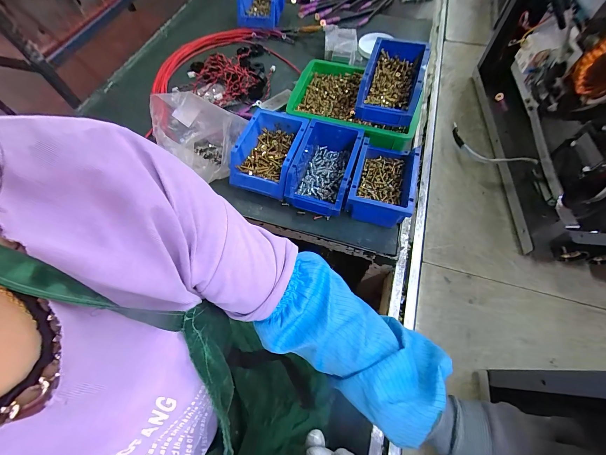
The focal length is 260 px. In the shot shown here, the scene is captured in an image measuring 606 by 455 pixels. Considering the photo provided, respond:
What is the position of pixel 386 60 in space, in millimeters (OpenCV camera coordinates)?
(169, -336, 530)

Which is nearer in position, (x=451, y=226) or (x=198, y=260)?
(x=198, y=260)

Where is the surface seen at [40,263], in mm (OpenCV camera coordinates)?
(-134, 18, 134)

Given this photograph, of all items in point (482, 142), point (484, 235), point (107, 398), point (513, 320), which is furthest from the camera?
point (482, 142)

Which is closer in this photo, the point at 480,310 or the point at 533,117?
the point at 480,310

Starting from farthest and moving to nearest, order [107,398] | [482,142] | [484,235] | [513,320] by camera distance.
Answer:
[482,142] > [484,235] > [513,320] > [107,398]

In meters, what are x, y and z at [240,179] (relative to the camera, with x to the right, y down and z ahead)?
(-0.115, -0.087, 0.480)

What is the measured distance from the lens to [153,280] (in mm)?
175

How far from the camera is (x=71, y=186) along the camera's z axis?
15.0 cm

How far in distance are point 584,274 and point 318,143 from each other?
517 millimetres

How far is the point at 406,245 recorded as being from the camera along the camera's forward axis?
47.6 centimetres

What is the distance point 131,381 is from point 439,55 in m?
0.983

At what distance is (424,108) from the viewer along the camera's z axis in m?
0.650

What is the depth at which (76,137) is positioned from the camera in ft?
0.514

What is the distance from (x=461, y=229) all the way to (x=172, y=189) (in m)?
0.487

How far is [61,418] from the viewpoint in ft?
0.472

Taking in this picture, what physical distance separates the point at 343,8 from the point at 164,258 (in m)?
1.018

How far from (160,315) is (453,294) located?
428mm

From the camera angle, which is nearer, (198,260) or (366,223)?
(198,260)

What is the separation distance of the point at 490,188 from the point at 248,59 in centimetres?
66.6

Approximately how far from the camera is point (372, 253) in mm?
449

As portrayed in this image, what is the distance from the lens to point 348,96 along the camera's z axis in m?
0.563

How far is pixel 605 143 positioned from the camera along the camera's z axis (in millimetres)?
408
